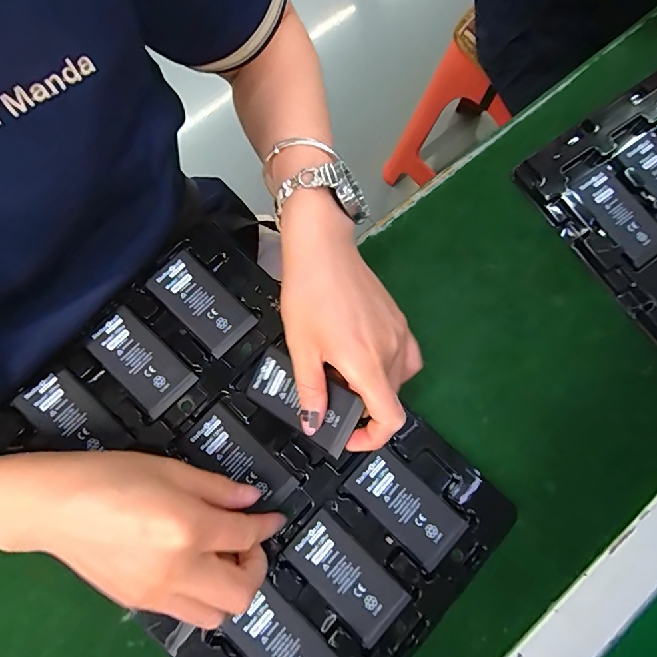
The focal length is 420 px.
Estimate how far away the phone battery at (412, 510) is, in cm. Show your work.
Endpoints: (361, 463), (451, 549)
Real size ≈ 9.0 cm
Apparent size = √((451 - 361)² + (549 - 463)²) = 124 px
Distance = focal length · real size / apparent size = 420 · 9.0 / 124 = 30.5 cm
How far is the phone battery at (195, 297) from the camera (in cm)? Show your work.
Endpoints: (164, 264), (238, 341)
Real size ≈ 8.4 cm
Apparent size = √((238 - 164)² + (341 - 264)²) = 107 px
Distance = focal length · real size / apparent size = 420 · 8.4 / 107 = 33.0 cm
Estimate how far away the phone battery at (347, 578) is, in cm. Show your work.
Endpoints: (300, 532), (390, 624)
Real size ≈ 9.0 cm
Apparent size = √((390 - 300)² + (624 - 532)²) = 129 px
Distance = focal length · real size / apparent size = 420 · 9.0 / 129 = 29.3 cm
